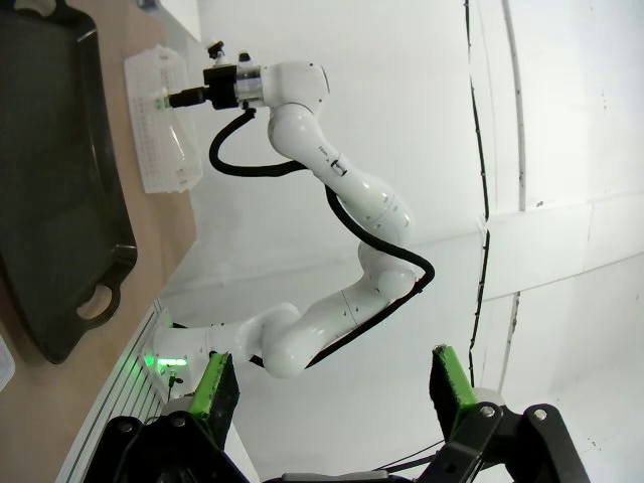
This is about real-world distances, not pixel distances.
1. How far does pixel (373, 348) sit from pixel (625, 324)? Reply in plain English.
Pixel (625, 324) and pixel (373, 348) are 2.03 metres apart.
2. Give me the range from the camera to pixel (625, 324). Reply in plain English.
Pixel (625, 324) is at a depth of 2.02 metres.
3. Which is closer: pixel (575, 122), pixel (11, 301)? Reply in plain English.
Between pixel (575, 122) and pixel (11, 301), the one closer to the camera is pixel (11, 301).
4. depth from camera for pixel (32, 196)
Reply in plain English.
In camera coordinates, pixel (32, 196) has a depth of 0.30 metres.
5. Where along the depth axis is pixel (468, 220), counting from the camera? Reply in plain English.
The camera's distance to pixel (468, 220) comes out to 1.63 metres.
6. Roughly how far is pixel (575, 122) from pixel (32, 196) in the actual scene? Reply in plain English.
distance from pixel (575, 122) to pixel (32, 196) is roughly 2.15 metres
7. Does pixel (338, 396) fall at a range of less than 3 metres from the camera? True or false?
true
